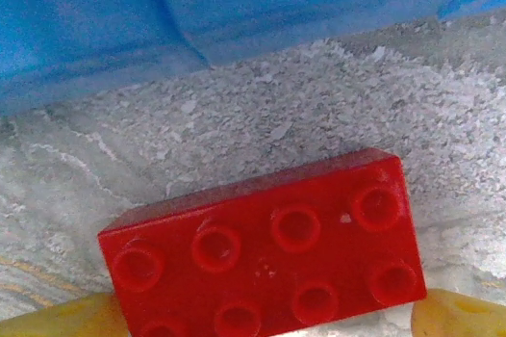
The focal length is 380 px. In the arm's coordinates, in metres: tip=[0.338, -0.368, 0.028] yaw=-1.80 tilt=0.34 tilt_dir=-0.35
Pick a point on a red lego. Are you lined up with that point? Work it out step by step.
Red lego: pixel (295, 248)
Spot straight below the gripper: (268, 312)
Offset right in the picture ~ 0.004 m
Offset up in the picture ~ 0.022 m
Picture right, in the arm's axes = (cos(yaw), sin(yaw)) = (cos(-1.80), sin(-1.80)) = (-0.227, -0.974)
Picture up, in the arm's axes = (-sin(yaw), cos(yaw)) = (0.974, -0.227)
Move = offset right * picture right + offset up * picture up = 0.004 * (-0.227, -0.974) + 0.022 * (0.974, -0.227) = (0.021, -0.009) m
New position = tip + move = (0.338, -0.368) + (0.021, -0.009) = (0.359, -0.377) m
Distance to move = sqrt(0.021**2 + (-0.009)**2) = 0.023 m
Lined up (within 0.02 m)? 0.023 >= 0.02, so no
